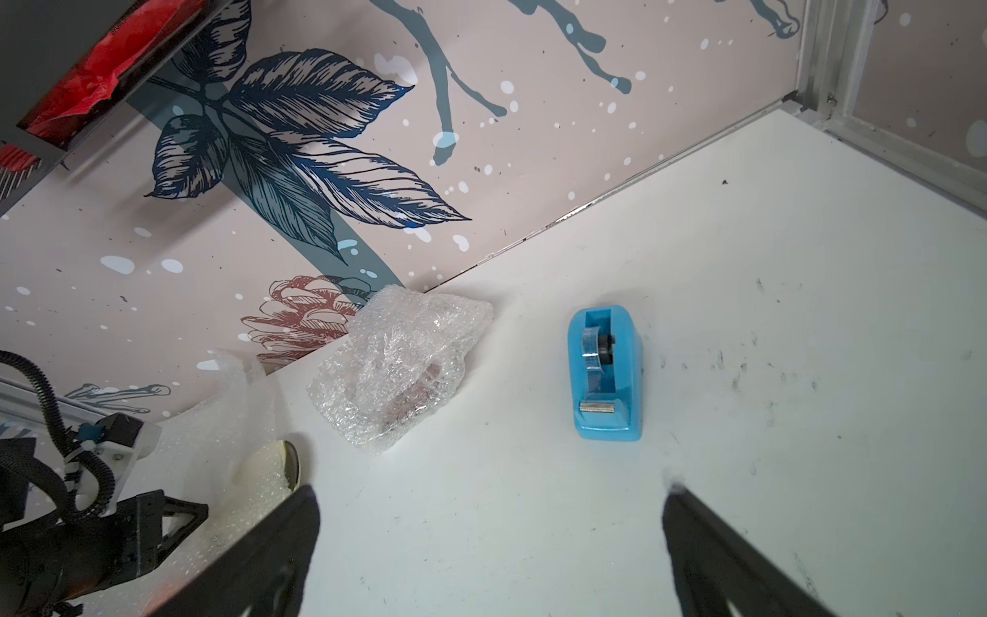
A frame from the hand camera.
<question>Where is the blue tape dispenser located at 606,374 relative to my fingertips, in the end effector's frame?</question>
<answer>Right by 0.094 m / down by 0.086 m / forward by 0.169 m</answer>
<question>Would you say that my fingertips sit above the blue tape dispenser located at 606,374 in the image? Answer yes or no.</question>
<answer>No</answer>
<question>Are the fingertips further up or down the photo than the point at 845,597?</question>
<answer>Up</answer>
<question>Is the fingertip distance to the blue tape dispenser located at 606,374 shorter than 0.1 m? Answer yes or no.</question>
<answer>No</answer>
